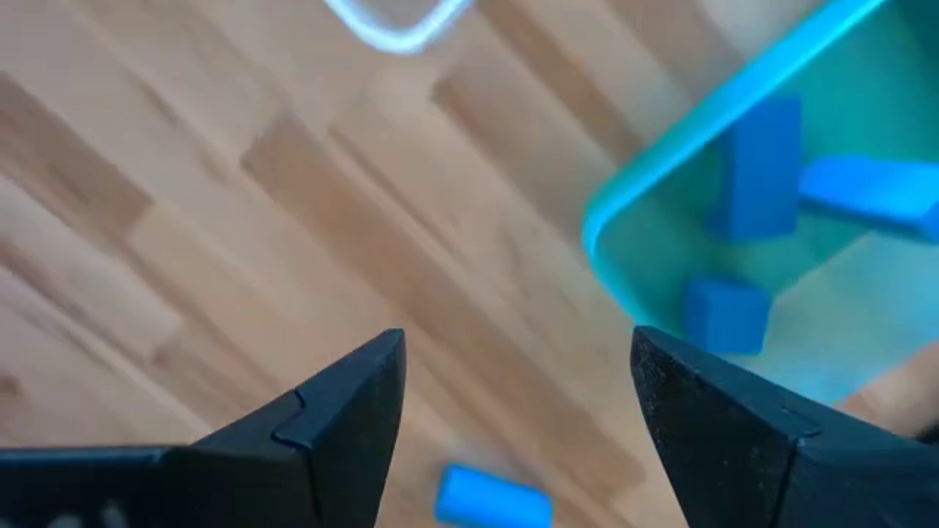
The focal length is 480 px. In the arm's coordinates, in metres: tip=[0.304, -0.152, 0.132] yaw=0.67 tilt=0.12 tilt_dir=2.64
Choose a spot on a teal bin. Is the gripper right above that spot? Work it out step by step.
Teal bin: at (848, 277)
Going straight down, the gripper lands at: (510, 234)
Error right in the picture ≈ 0.183 m
Error up in the picture ≈ -0.024 m
Picture right, in the arm's axes = (cos(yaw), sin(yaw)) = (cos(0.67), sin(0.67)) = (0.784, 0.621)
Picture up, in the arm's axes = (-sin(yaw), cos(yaw)) = (-0.621, 0.784)
Move = error right × picture right + error up × picture up = 0.183 × (0.784, 0.621) + (-0.024) × (-0.621, 0.784) = (0.158, 0.095) m
Target = tip + move = (0.304, -0.152) + (0.158, 0.095) = (0.462, -0.057) m
Distance to move = √(0.158² + 0.095²) = 0.184 m
Lined up (within 0.02 m)? 0.184 ≥ 0.02, so no
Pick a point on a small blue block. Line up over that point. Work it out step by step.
Small blue block: at (754, 217)
Going straight down, the gripper lands at: (510, 234)
Error right in the picture ≈ 0.108 m
Error up in the picture ≈ 0.014 m
Picture right, in the arm's axes = (cos(yaw), sin(yaw)) = (cos(0.67), sin(0.67)) = (0.784, 0.621)
Picture up, in the arm's axes = (-sin(yaw), cos(yaw)) = (-0.621, 0.784)
Move = error right × picture right + error up × picture up = 0.108 × (0.784, 0.621) + 0.014 × (-0.621, 0.784) = (0.076, 0.078) m
Target = tip + move = (0.304, -0.152) + (0.076, 0.078) = (0.380, -0.074) m
Distance to move = √(0.076² + 0.078²) = 0.109 m
Lined up already (within 0.02 m)? 0.109 ≥ 0.02, so no
